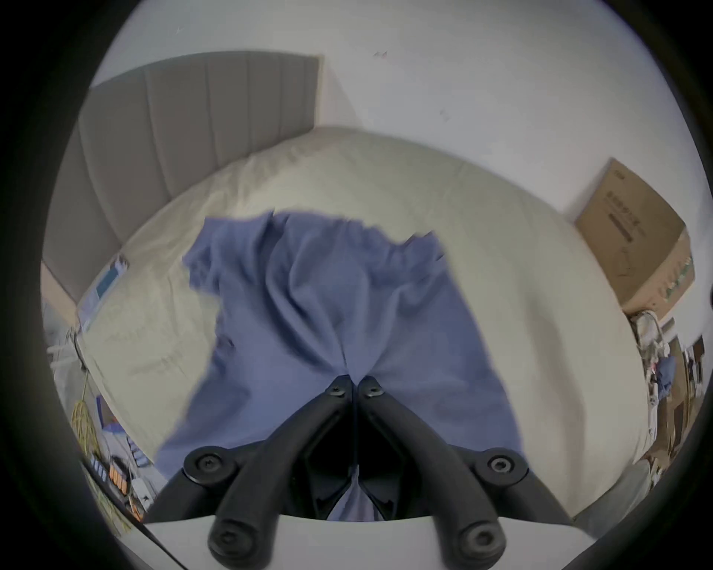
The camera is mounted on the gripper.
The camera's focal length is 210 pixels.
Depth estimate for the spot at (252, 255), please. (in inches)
~8.8 in
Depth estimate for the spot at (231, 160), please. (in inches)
~18.4 in
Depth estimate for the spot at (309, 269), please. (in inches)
~9.0 in
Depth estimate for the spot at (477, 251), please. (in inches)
~12.8 in
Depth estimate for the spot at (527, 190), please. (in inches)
~28.9 in
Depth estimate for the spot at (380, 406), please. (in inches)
~3.0 in
